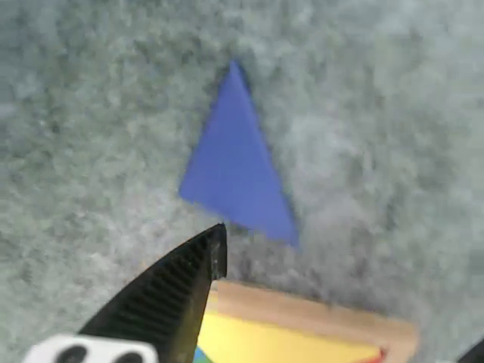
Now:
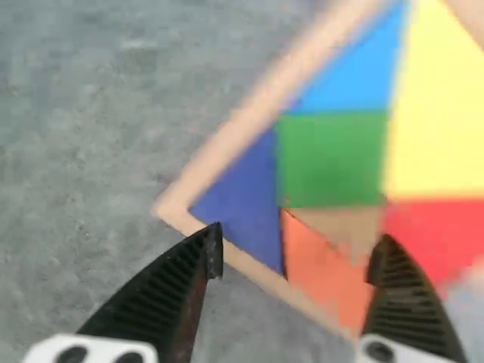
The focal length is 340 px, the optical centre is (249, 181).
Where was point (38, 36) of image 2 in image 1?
out of view
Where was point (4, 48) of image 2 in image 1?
out of view
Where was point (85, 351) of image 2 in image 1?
on the gripper
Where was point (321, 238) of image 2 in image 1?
out of view
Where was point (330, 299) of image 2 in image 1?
out of view
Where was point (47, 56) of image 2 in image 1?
out of view
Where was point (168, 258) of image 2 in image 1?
on the gripper
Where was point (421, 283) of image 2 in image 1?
on the gripper
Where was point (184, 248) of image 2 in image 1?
on the gripper
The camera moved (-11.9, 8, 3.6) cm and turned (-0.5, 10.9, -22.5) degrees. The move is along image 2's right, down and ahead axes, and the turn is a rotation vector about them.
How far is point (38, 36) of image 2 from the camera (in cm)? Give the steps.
In image 1: out of view, so can't triangulate
Depth ≈ 11.3 cm
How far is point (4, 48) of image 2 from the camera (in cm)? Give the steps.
In image 1: out of view, so can't triangulate
Depth ≈ 11.5 cm
